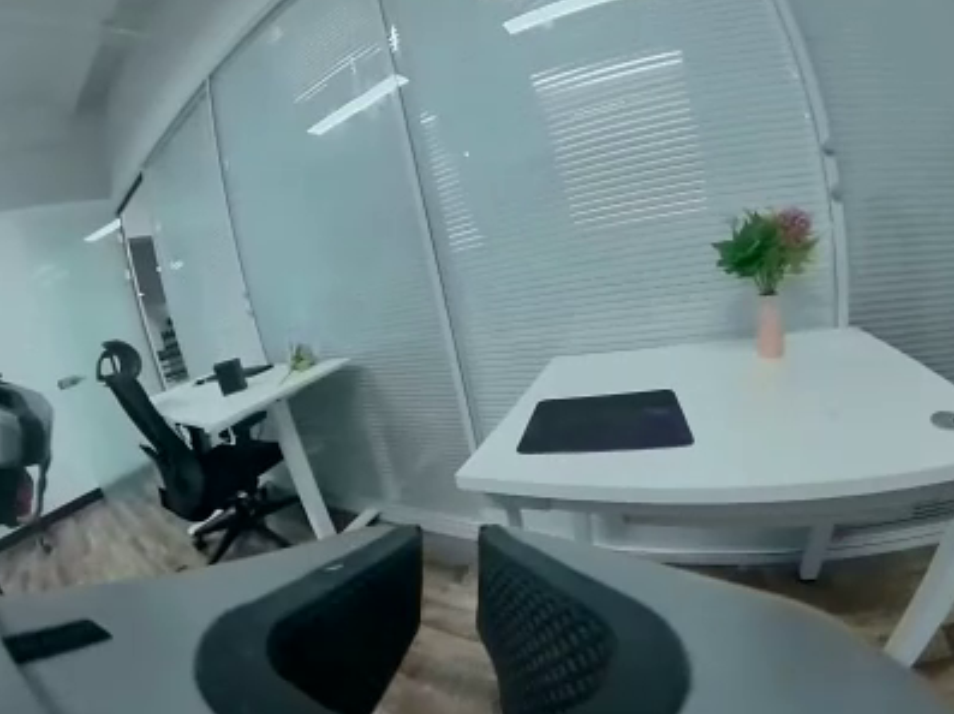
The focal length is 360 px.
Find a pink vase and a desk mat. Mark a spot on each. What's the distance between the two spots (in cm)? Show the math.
Pink vase: pixel (770, 330), depth ≈ 62.7 cm
Desk mat: pixel (606, 424), depth ≈ 57.5 cm
Gap in the image plane ≈ 44.2 cm
Depth gap = 62.7 − 57.5 = 5.2 cm
Distance = √(gap in the image plane² + depth gap²) = √(44.2² + 5.2²) = 44.5 cm
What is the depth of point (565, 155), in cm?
90.0
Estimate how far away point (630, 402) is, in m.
0.626
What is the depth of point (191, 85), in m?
1.578
